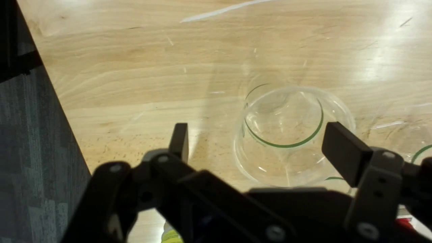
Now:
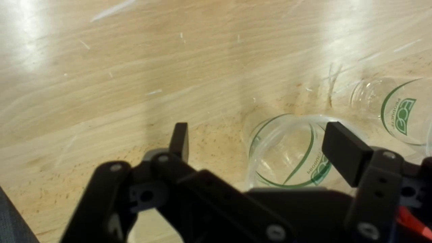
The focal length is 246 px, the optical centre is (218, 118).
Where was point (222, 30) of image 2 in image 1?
[293, 54]
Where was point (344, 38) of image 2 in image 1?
[402, 83]
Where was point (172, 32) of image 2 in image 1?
[248, 46]
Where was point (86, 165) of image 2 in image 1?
[145, 137]
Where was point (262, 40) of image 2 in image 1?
[325, 69]
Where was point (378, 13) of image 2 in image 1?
out of view
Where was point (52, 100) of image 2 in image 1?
[131, 80]
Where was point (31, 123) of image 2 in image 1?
[110, 94]
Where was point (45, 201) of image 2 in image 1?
[106, 155]
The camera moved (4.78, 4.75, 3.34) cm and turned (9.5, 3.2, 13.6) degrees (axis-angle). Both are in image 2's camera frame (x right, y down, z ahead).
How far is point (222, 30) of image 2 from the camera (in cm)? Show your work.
In image 1: (293, 54)
Lens distortion: small
Corrected for the turn = (293, 54) rotated by (-9.5, -3.2, -13.6) degrees = (265, 83)
Parallax in y = 83 - 30 = 53 px
Pixels from centre = 83 - 118 = -35 px
Depth = (focal length * move down - pixels from centre * move ahead) / parallax = (246 * 4.75 - (-35) * 3.34) / 53 = (1168.5 - (-116.9)) / 53 = 1285.4 / 53 = 24.3 cm
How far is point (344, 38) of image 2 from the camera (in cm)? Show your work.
In image 1: (402, 83)
Lens distortion: small
Corrected for the turn = (402, 83) rotated by (-9.5, -3.2, -13.6) degrees = (370, 86)
Parallax in y = 86 - 38 = 48 px
Pixels from centre = 86 - 118 = -32 px
Depth = (focal length * move down - pixels from centre * move ahead) / parallax = (246 * 4.75 - (-32) * 3.34) / 48 = (1168.5 - (-106.88)) / 48 = 1275.38 / 48 = 26.6 cm
